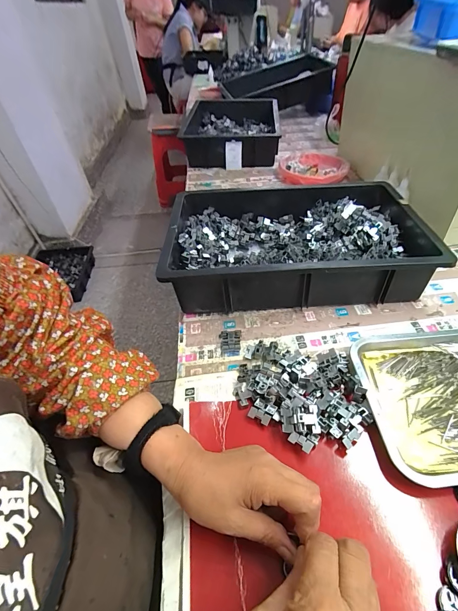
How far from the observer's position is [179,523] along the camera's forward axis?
0.278m

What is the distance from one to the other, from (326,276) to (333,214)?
0.229 metres

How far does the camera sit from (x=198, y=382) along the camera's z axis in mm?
417

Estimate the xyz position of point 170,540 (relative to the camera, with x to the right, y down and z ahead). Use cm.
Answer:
(-5.4, 22.7, 26.8)

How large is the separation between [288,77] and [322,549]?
1.854 m

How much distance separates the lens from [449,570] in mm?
218

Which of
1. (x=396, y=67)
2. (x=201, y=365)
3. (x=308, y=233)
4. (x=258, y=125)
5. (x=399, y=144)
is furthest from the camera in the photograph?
(x=258, y=125)

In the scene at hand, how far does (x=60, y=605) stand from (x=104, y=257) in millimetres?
2116

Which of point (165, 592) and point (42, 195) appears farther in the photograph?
point (42, 195)

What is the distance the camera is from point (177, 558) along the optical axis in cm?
25.7

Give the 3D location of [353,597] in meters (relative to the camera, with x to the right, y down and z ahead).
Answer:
(0.075, 0.174, 0.149)

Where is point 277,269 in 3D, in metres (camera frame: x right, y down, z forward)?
(0.078, -0.046, 0.459)

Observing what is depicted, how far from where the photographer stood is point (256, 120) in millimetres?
1423

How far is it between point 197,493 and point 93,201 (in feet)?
8.978

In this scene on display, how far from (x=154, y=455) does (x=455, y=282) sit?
59.3 centimetres

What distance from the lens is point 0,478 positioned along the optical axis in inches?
7.11

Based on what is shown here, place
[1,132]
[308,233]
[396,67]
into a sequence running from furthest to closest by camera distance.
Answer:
[1,132] → [396,67] → [308,233]

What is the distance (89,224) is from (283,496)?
2535 millimetres

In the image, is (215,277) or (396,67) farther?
(396,67)

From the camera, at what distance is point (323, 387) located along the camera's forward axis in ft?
1.214

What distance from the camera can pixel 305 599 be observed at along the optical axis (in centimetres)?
14.9

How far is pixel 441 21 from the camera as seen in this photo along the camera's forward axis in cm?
72.7

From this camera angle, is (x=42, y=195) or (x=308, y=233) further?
(x=42, y=195)
